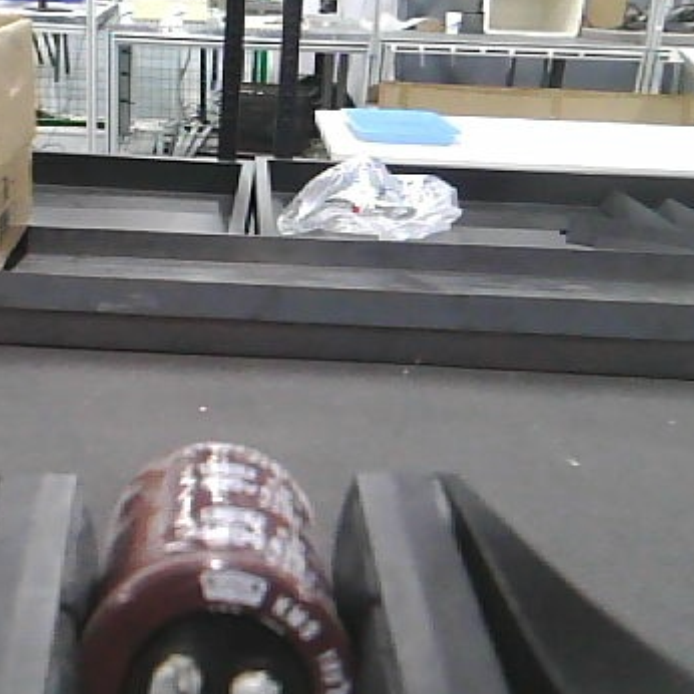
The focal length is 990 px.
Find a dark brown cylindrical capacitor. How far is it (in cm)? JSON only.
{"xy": [217, 632], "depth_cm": 10.1}
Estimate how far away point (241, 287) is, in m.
0.925
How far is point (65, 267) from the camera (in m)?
1.118
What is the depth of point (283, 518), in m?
0.118
